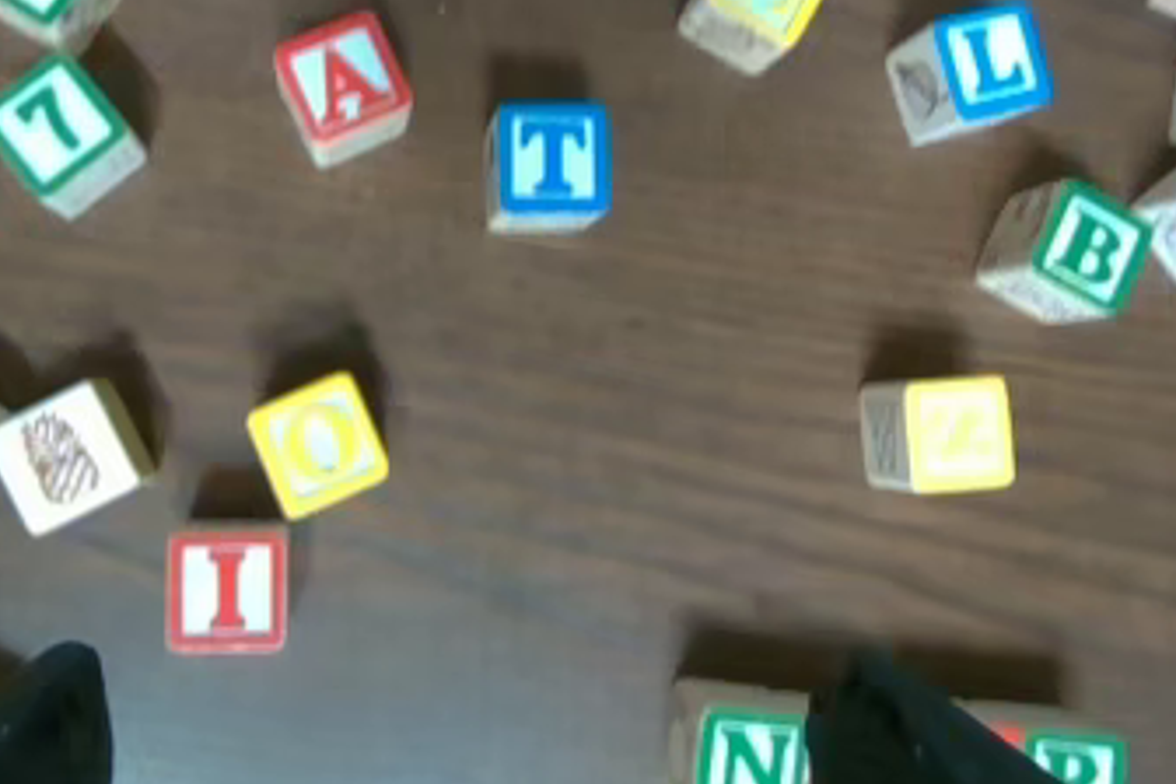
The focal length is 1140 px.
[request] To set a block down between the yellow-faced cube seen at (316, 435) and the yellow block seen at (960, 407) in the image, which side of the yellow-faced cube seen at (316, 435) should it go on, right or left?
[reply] Right
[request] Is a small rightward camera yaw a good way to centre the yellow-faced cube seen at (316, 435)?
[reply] No
